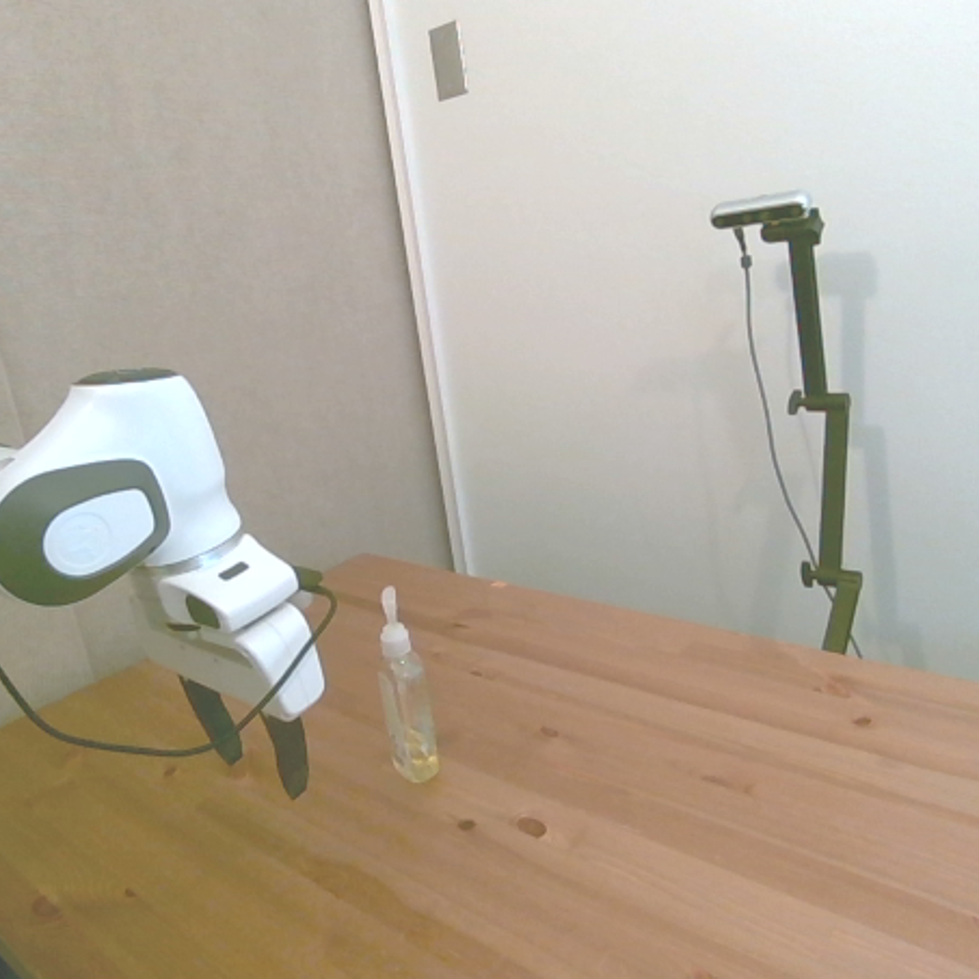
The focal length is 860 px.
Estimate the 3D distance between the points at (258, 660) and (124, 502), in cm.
14.1
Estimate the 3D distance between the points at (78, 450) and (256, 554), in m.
0.145
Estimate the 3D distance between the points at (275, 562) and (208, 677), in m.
0.120
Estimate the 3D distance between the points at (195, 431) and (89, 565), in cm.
11.7
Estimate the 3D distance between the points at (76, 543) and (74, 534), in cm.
0.6
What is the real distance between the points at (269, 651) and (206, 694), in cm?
15.8
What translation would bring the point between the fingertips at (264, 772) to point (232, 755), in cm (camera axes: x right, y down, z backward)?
-3.4, -0.7, -2.2
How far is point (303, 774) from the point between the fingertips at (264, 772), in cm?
5.0
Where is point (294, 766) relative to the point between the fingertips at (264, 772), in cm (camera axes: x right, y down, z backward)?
3.4, -2.0, 4.1
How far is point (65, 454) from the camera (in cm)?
53.8
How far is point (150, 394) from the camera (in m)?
0.574
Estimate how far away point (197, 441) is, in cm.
59.9
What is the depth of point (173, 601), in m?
0.605
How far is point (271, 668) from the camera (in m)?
0.593
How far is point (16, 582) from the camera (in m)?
0.514
